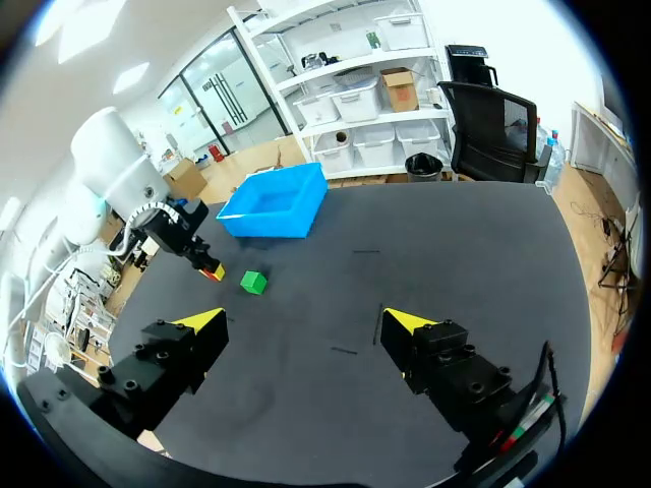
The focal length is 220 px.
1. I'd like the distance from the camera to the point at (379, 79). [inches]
43.5 in, roughly.
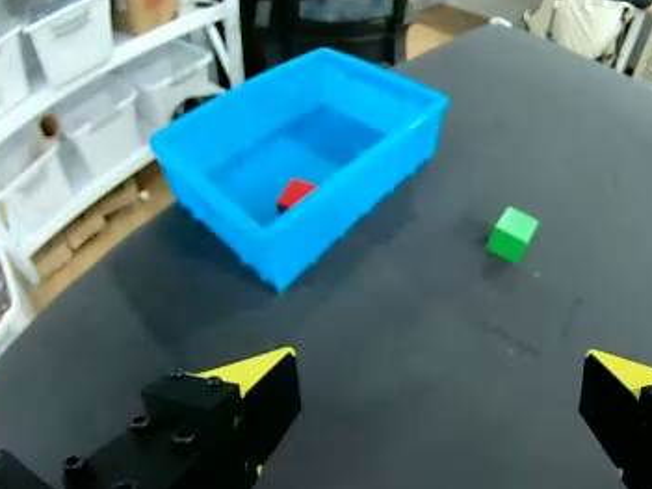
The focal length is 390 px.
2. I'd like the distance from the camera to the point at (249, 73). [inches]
58.4 in, roughly.
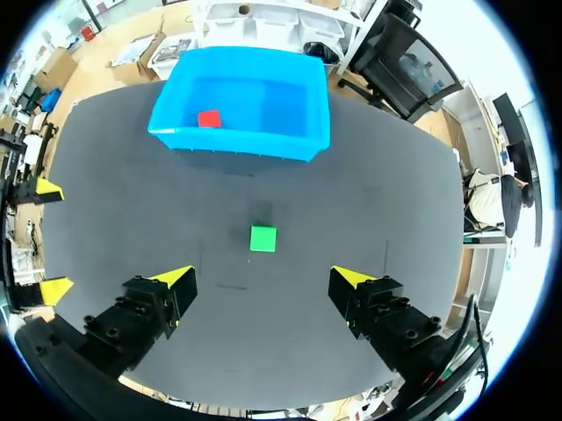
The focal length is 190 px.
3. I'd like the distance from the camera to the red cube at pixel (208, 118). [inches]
8.9 in, roughly.
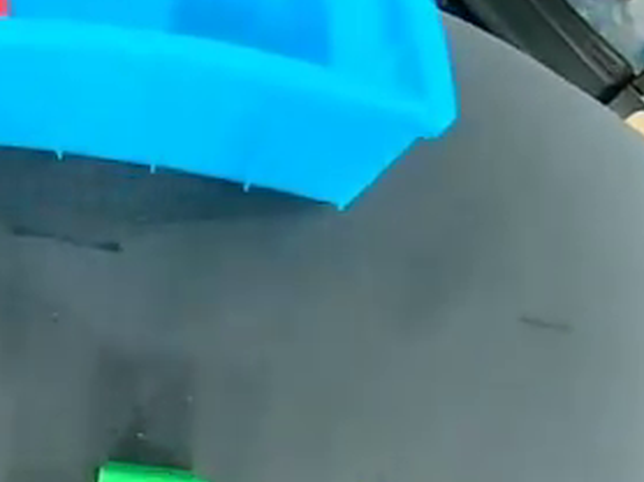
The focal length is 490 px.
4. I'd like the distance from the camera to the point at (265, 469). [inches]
5.6 in, roughly.
